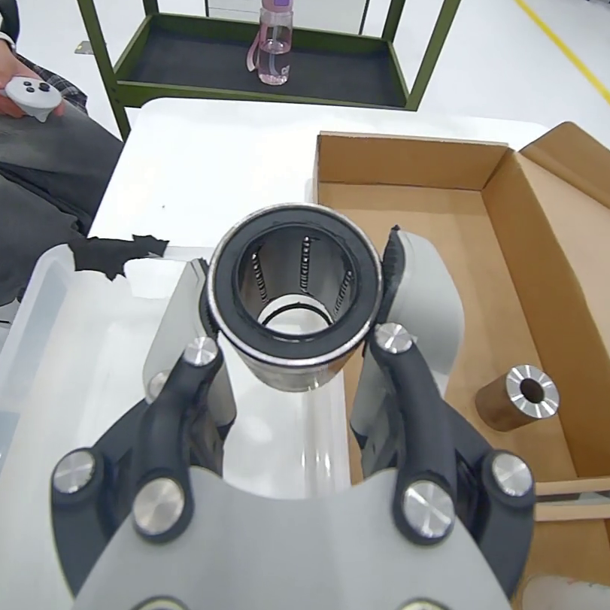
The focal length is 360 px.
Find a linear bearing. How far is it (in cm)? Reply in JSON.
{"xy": [290, 359], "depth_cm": 9.9}
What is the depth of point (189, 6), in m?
2.015
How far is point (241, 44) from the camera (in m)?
0.972
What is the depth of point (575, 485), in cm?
20.5
